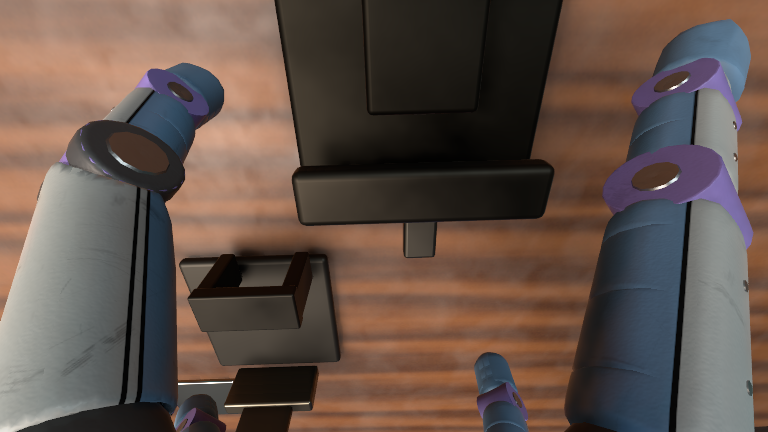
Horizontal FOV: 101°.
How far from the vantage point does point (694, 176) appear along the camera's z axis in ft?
0.213

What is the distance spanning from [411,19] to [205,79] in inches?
4.39

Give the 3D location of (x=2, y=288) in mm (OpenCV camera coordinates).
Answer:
(-383, 73, 318)

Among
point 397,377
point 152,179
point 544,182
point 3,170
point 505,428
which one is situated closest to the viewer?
point 152,179

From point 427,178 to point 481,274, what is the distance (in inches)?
6.50

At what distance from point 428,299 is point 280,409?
187mm

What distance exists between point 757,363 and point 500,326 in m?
0.350

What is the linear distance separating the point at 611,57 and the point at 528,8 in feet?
0.271

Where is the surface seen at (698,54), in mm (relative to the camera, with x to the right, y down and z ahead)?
(90, -46, 91)

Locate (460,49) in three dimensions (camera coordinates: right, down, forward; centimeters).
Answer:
(4.3, -9.4, 17.9)

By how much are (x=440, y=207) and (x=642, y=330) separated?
16.0 cm

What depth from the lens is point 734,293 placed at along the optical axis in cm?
5.2

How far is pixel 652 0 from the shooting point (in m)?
0.212

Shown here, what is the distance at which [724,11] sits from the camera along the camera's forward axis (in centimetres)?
21.6

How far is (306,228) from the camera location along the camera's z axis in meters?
0.292

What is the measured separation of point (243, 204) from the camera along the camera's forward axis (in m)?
0.279

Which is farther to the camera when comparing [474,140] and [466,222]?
[466,222]

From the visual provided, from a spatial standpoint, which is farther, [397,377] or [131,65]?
[397,377]

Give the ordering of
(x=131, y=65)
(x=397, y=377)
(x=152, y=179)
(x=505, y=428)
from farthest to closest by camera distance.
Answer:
1. (x=397, y=377)
2. (x=131, y=65)
3. (x=505, y=428)
4. (x=152, y=179)

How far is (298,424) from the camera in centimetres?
44.7

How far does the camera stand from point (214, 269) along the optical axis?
0.268 meters

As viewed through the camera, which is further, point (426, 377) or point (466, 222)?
point (426, 377)

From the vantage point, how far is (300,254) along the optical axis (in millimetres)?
284
